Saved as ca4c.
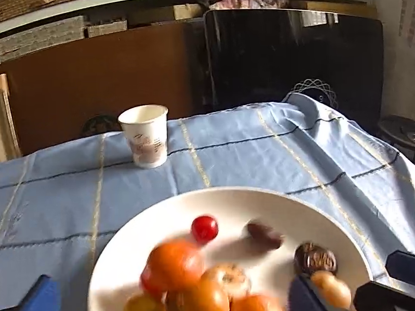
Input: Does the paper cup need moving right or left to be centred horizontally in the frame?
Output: Right.
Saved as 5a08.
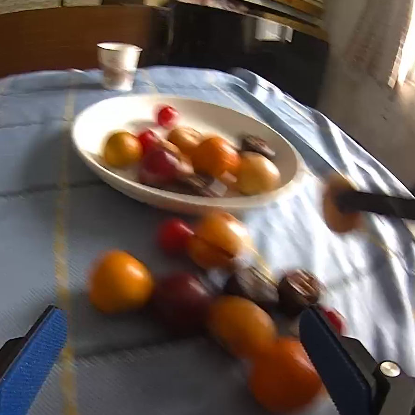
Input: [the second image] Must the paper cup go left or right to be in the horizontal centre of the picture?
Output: Right.
